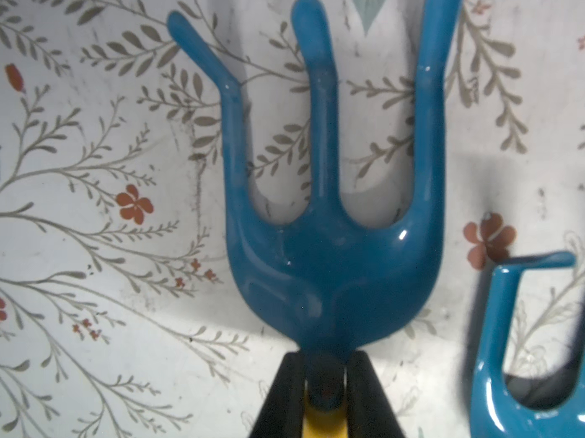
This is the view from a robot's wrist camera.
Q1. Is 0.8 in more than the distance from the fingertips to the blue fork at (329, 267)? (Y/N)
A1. N

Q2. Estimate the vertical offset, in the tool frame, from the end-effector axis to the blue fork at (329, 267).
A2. up: 1.1 in

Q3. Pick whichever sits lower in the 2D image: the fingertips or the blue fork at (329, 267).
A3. the fingertips

